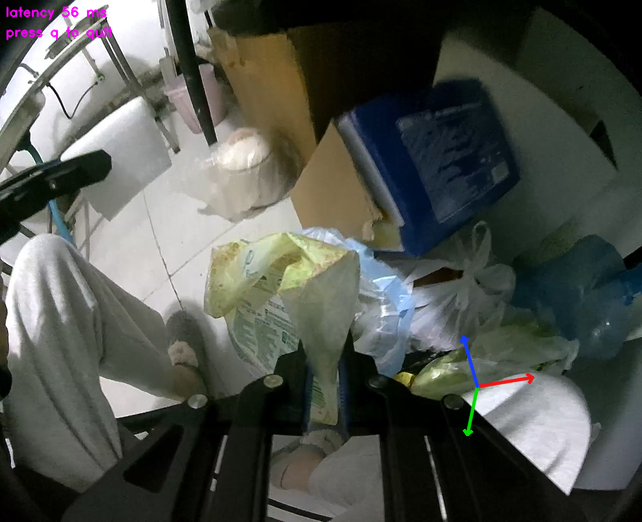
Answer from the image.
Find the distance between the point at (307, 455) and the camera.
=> 349 millimeters.
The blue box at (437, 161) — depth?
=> 245 millimeters.
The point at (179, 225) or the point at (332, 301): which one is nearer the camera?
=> The point at (332, 301).
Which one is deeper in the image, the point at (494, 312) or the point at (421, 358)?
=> The point at (421, 358).
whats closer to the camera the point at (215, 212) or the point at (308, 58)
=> The point at (308, 58).
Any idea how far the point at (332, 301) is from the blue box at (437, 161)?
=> 245 millimeters.
